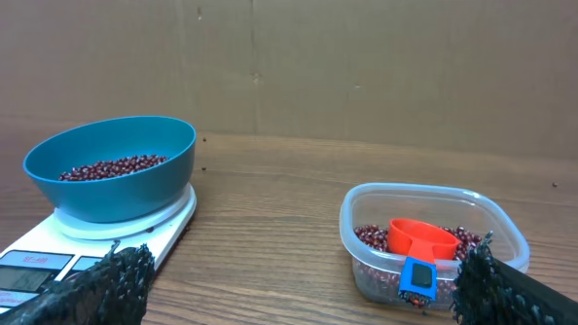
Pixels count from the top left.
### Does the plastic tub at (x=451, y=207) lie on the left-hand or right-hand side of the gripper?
right

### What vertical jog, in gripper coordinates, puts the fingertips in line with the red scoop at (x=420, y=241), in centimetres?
down 10.6 cm

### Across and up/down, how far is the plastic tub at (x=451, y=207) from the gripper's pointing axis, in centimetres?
right 15.1 cm; down 12.6 cm

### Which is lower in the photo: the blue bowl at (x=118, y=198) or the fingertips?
the fingertips

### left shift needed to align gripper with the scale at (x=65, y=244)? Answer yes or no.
yes

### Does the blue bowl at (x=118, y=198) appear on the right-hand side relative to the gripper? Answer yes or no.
no

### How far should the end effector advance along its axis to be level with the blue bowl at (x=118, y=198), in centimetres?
17.9 cm

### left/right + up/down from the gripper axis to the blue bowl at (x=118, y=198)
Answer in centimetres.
left 18.3 cm; down 9.6 cm

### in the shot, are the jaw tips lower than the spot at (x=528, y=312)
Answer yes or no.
no

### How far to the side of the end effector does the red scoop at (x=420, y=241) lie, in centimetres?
right 9.2 cm

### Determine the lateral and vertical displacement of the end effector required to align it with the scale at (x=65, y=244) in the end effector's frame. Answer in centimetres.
left 24.7 cm; down 14.8 cm

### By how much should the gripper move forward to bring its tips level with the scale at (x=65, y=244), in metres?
0.173 m

